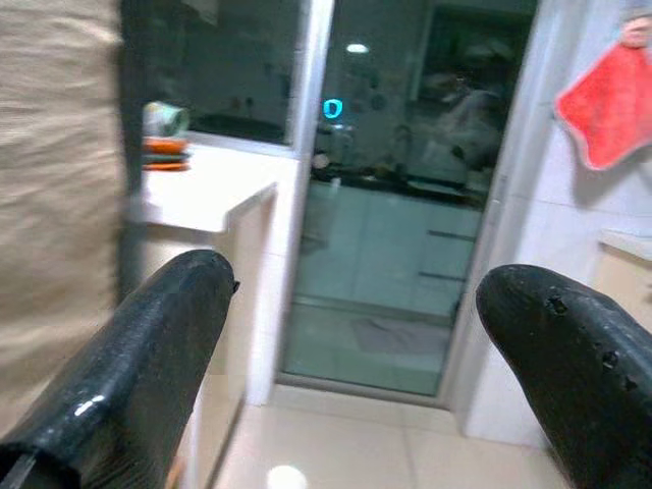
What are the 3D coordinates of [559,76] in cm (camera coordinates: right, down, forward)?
(59.0, -41.0, 102.7)

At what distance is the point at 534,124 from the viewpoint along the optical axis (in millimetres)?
1102

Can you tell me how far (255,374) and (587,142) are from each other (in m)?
1.102

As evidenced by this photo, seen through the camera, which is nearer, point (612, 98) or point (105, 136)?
point (105, 136)

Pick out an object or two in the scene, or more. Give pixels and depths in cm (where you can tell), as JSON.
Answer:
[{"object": "red cloth", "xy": [611, 101], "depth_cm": 93.9}, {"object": "white counter", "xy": [204, 195]}]

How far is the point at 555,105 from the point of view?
1.017 meters

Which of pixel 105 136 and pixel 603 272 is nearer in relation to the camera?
pixel 105 136

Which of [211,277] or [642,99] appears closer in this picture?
[211,277]

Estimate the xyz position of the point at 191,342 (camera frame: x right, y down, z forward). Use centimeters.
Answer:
(-2.5, 1.9, 7.7)

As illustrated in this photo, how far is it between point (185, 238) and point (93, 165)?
0.993ft

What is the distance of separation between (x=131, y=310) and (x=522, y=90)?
125.3 centimetres

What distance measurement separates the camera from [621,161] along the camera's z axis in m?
1.011

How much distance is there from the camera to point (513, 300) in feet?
0.284

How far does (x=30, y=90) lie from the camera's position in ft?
0.994

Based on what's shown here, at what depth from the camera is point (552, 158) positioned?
103.8 cm

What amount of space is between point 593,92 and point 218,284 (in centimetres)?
114.1

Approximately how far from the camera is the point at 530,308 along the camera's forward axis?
81 millimetres

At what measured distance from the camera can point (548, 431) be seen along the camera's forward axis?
0.079m
